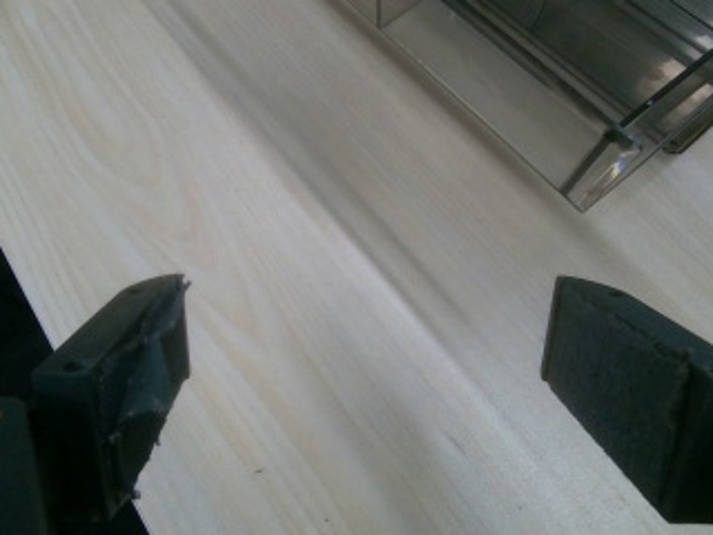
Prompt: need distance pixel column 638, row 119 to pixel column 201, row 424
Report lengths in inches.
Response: 5.8 inches

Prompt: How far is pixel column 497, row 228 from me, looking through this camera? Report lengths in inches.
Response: 7.5 inches

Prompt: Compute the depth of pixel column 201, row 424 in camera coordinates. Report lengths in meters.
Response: 0.159 meters

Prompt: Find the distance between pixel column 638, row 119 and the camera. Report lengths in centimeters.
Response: 10.1 centimeters

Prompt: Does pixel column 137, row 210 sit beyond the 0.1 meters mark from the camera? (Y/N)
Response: Y

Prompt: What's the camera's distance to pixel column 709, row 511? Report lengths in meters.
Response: 0.072 meters

